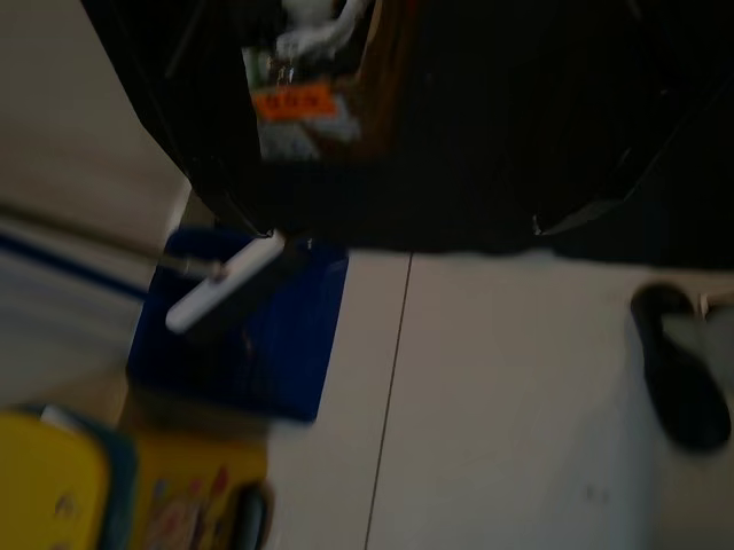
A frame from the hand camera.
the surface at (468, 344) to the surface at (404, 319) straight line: 10 cm
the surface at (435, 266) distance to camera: 69 cm
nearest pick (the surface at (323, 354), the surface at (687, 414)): the surface at (687, 414)
